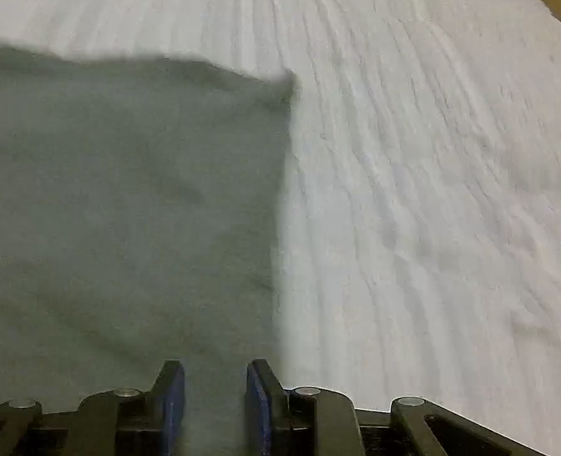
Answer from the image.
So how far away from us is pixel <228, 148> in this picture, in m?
0.203

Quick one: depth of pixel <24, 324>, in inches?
5.2

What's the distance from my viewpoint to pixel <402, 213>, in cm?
20.3

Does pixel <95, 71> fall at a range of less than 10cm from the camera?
No.

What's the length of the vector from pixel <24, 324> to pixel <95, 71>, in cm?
13.7

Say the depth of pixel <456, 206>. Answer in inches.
8.5

